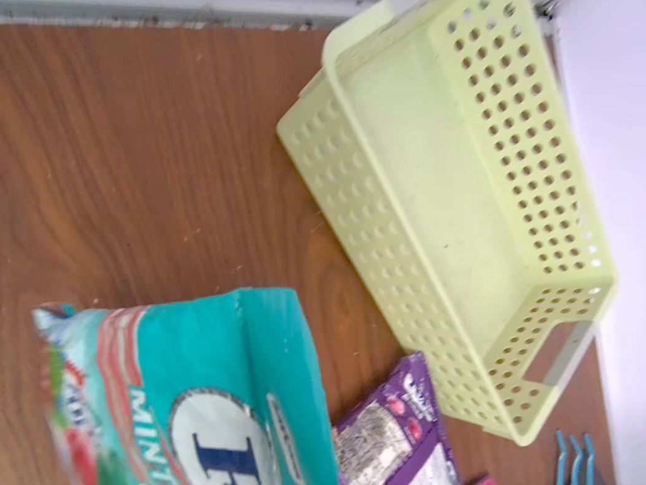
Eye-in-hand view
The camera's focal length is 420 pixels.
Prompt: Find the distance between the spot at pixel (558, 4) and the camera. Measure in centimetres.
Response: 54.1cm.

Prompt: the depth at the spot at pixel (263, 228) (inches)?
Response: 11.7in.

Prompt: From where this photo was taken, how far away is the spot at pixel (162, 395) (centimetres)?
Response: 11.6cm.

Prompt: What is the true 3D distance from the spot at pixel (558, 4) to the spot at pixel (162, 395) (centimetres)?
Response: 61.9cm.

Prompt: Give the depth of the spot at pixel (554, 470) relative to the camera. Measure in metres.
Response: 0.466m.

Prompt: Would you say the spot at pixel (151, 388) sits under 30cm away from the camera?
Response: Yes.

